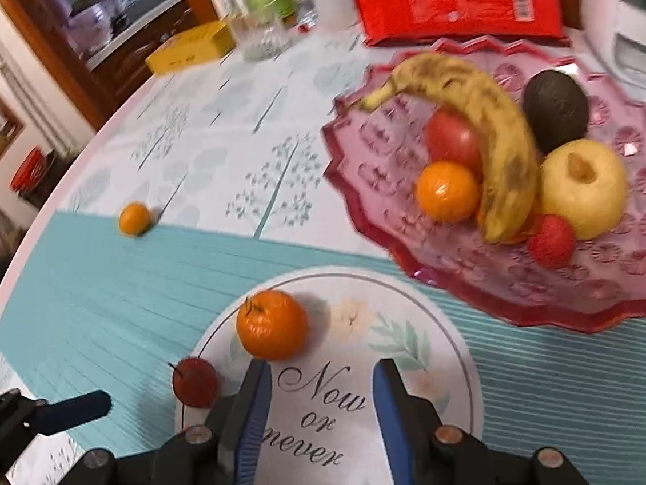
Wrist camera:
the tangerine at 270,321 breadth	4.4 centimeters.
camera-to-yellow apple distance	16.8 centimeters.
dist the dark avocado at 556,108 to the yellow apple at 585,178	5.5 centimeters.
